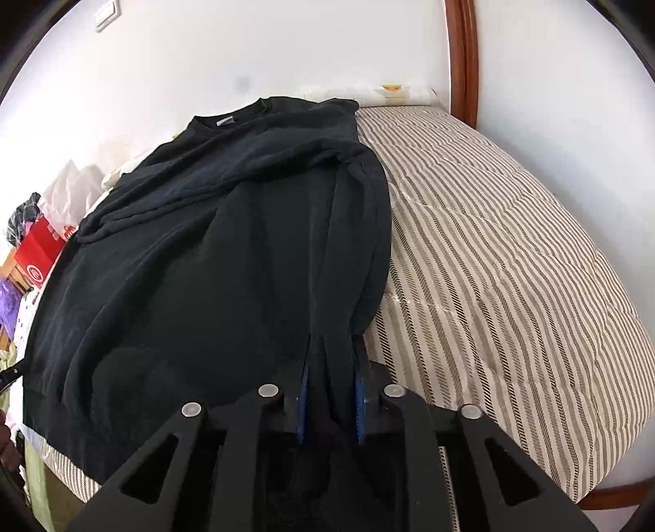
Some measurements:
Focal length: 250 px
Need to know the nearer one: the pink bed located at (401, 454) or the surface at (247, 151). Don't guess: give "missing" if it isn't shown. missing
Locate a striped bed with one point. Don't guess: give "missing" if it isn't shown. (491, 245)
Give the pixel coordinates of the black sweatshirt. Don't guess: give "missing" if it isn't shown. (204, 254)
